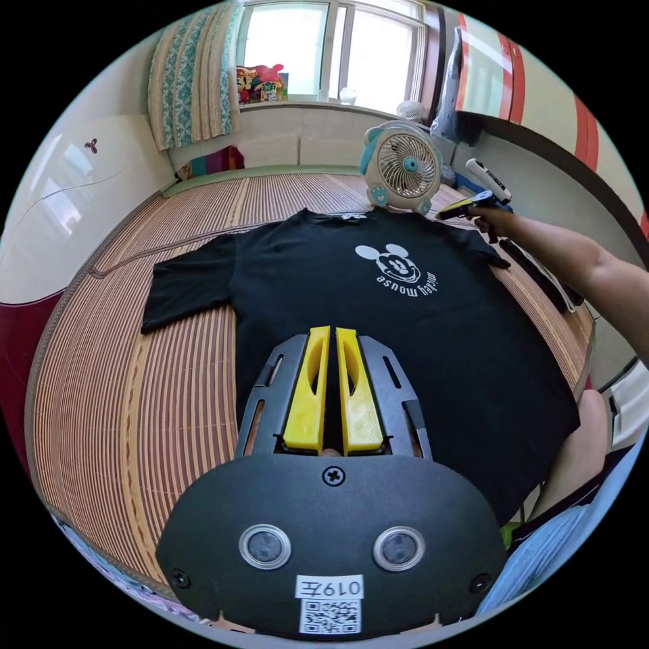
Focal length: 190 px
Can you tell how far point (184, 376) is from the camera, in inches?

It's roughly 9.5 in from the lens.

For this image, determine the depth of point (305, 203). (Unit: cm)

I'd say 64.7 cm.

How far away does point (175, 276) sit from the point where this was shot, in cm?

It's 36.9 cm away.

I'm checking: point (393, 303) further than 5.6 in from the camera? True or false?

true

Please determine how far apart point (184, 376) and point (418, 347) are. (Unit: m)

I'd say 0.376 m.

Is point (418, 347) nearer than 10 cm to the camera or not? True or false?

false

